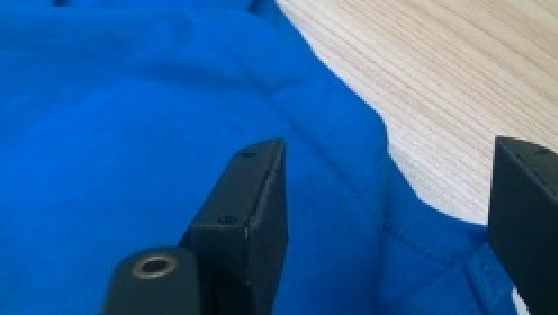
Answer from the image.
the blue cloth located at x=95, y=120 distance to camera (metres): 0.151
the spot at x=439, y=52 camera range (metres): 0.193
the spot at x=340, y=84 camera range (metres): 0.170
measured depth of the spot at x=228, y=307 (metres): 0.073
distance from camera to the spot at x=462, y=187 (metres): 0.167
